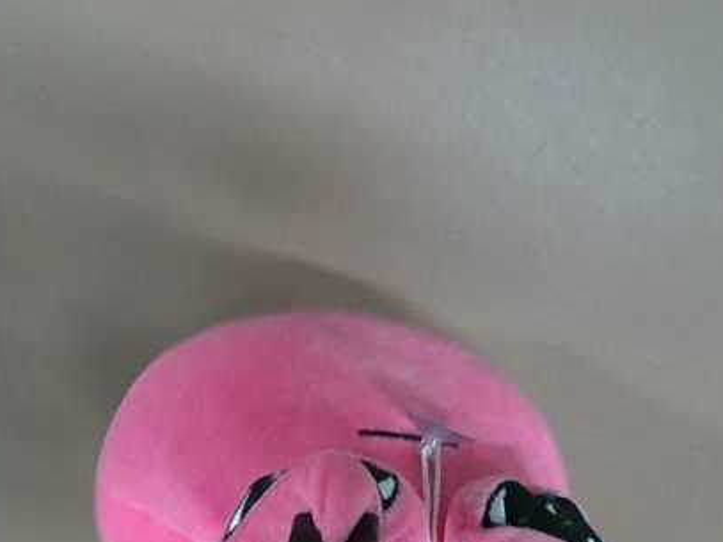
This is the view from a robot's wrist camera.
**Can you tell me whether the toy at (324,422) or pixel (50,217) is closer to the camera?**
the toy at (324,422)

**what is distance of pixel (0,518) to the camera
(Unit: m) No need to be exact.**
0.44m

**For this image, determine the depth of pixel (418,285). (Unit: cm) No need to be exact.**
39cm

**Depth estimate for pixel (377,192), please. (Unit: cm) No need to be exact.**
38cm

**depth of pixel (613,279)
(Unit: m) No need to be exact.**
0.38m

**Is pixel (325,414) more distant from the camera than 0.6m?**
no

